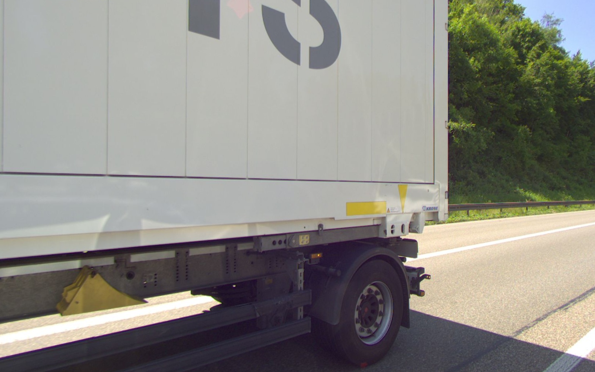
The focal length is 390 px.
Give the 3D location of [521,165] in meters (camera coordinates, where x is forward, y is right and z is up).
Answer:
(41.30, 23.95, 2.12)

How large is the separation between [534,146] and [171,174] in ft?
175

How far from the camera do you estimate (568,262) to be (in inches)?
308

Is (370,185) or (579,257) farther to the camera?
(579,257)

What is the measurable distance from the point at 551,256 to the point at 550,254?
178 mm

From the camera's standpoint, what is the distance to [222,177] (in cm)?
231

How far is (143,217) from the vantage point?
202 centimetres

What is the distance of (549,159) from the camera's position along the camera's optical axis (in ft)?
168

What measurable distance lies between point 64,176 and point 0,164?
0.24 metres

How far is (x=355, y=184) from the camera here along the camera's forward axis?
10.1 ft

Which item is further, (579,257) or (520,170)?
(520,170)

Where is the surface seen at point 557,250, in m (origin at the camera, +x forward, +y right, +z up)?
(9.42, 6.33, -1.50)

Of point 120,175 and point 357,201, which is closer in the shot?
point 120,175

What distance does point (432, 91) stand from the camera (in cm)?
379

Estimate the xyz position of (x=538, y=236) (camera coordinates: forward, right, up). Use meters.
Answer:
(12.03, 7.49, -1.51)

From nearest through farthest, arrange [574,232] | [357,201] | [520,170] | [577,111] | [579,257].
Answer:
[357,201] < [579,257] < [574,232] < [520,170] < [577,111]

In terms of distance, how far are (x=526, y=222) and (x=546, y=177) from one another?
1218 inches

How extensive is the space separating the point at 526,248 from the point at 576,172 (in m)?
55.6

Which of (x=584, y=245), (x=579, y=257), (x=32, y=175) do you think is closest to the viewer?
(x=32, y=175)

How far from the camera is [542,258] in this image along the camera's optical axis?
833cm

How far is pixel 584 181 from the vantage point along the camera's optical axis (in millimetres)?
51291

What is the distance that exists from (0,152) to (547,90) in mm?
56907

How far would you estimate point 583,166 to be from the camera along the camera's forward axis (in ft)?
179
